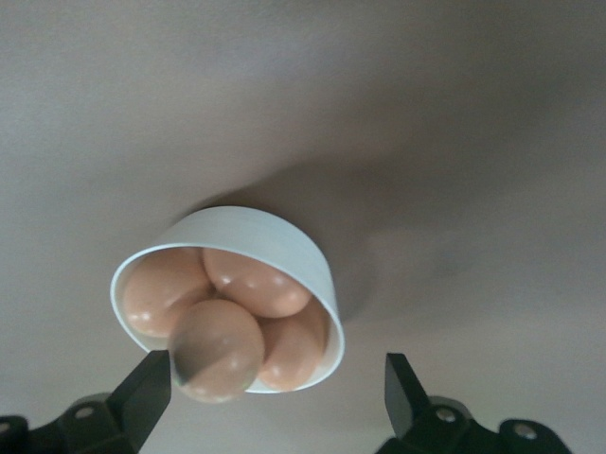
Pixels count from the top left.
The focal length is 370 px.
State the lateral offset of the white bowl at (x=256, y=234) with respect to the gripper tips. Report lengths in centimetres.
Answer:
Left: 1 centimetre.
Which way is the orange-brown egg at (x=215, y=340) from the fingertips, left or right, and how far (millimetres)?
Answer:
Left: 27 millimetres.
